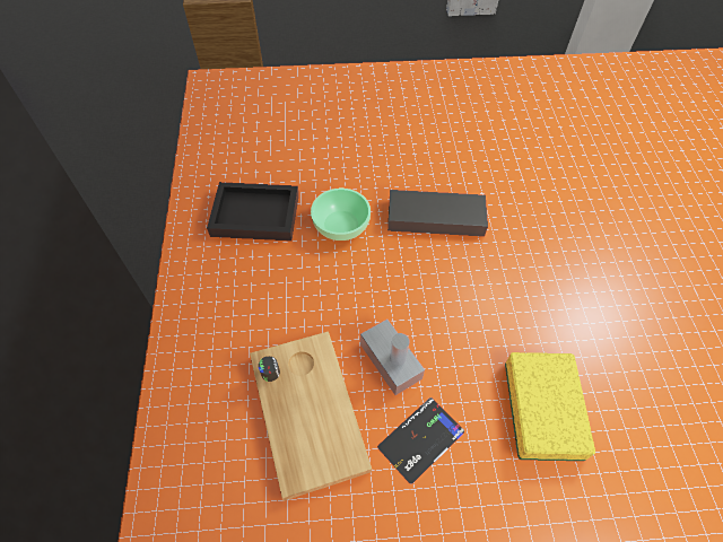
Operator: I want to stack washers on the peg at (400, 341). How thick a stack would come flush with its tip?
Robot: 0.043 m
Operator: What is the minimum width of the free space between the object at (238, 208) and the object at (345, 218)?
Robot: 0.026 m
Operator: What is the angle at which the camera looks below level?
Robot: 57°
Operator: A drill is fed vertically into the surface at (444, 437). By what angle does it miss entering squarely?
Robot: 0°
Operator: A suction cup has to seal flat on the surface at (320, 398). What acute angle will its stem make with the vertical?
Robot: 0°
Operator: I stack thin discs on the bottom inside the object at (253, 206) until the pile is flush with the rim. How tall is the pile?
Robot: 0.011 m
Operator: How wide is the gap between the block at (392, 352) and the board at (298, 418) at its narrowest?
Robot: 0.034 m
